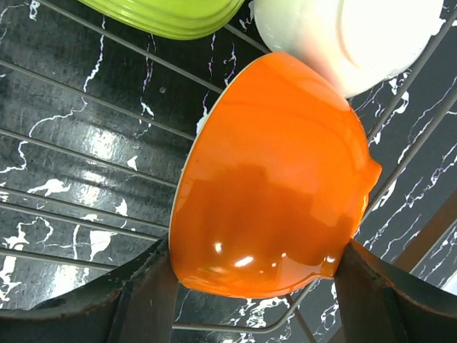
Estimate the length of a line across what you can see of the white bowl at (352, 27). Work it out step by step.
True size ≈ 7.5 cm
Edges: (265, 43), (426, 43)
Size in the image = 426 - 265 = 161 px
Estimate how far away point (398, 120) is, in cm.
26.1
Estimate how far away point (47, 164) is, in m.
0.188
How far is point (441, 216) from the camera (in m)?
0.157
